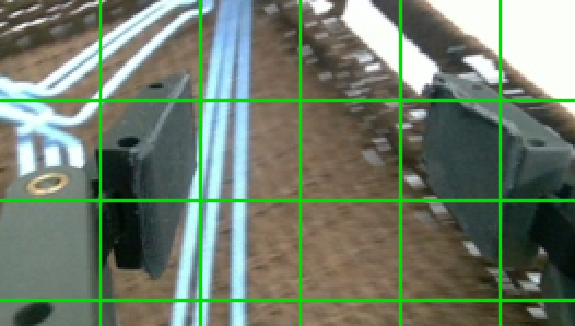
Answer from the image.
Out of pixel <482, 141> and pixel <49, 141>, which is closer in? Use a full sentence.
Of the two, pixel <482, 141> and pixel <49, 141>, the one nearest the camera is pixel <482, 141>.
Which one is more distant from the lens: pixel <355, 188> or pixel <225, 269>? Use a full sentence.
Comparing pixel <225, 269> and pixel <355, 188>, the more distant object is pixel <355, 188>.
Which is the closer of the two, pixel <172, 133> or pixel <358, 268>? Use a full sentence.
Between pixel <172, 133> and pixel <358, 268>, the lens is nearest to pixel <172, 133>.
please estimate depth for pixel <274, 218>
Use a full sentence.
The z-distance from the camera to pixel <274, 218> is 25.7 centimetres.
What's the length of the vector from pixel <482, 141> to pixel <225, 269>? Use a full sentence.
The 3D distance between pixel <482, 141> and pixel <225, 269> comes to 17.9 centimetres.
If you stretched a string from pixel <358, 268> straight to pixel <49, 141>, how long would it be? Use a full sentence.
Pixel <358, 268> and pixel <49, 141> sit about 20.7 centimetres from each other.
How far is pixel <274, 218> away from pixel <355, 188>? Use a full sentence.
Going straight from pixel <274, 218> to pixel <355, 188> covers 5.7 centimetres.
